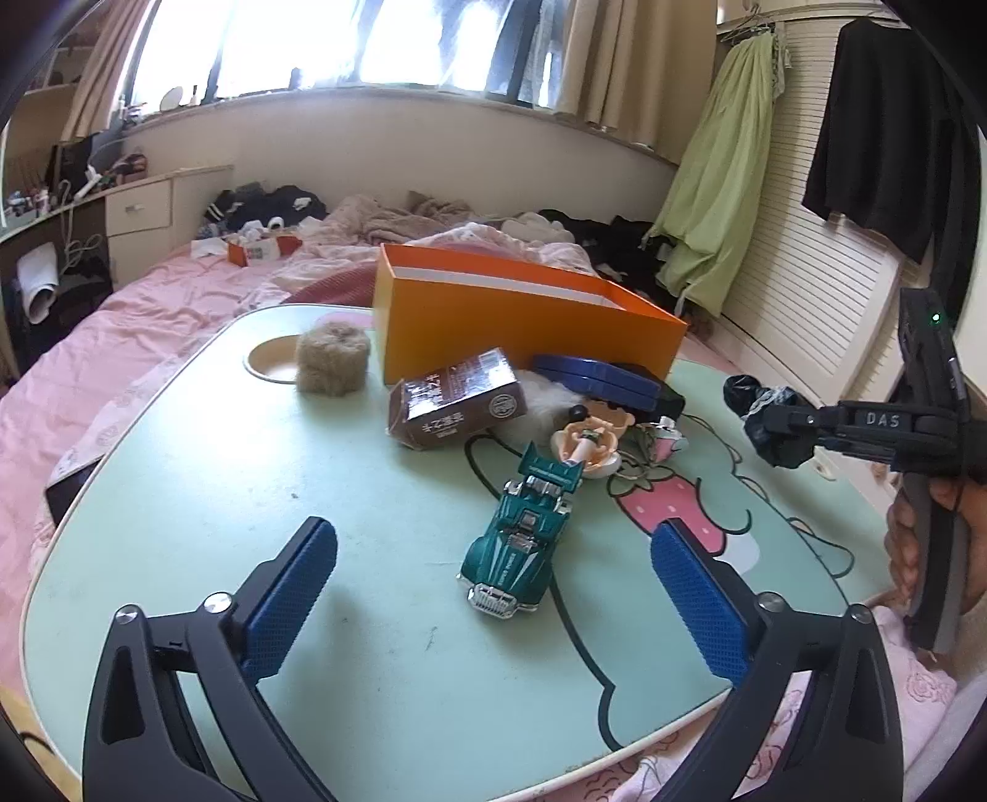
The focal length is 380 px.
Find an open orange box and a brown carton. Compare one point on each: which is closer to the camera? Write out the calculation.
Open orange box: at (525, 327), depth ~ 23.4 cm
Brown carton: at (457, 408), depth ~ 17.1 cm
Depths: 17.1 < 23.4
Closer: brown carton
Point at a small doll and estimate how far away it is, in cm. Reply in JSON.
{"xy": [590, 442], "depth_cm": 17.7}
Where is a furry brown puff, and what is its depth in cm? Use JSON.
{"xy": [330, 361], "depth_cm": 19.3}
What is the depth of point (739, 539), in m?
0.168
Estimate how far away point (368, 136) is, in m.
1.078
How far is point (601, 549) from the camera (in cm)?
14.9
